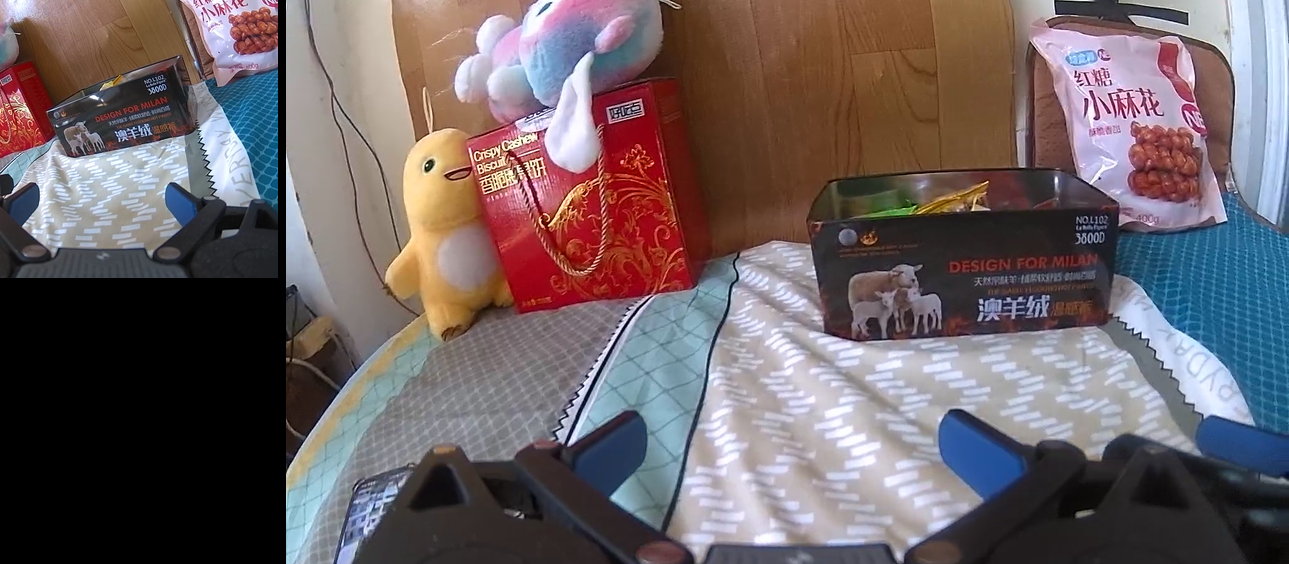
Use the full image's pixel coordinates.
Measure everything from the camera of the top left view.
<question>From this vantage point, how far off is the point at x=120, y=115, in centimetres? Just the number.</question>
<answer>28.1</answer>
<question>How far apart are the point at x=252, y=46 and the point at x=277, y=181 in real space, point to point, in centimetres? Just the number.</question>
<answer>26.9</answer>
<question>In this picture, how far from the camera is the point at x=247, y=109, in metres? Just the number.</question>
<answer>0.243</answer>
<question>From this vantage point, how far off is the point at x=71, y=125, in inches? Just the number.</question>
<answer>12.1</answer>
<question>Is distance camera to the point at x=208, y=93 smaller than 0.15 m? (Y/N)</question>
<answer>N</answer>
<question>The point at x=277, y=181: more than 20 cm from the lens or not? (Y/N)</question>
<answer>N</answer>
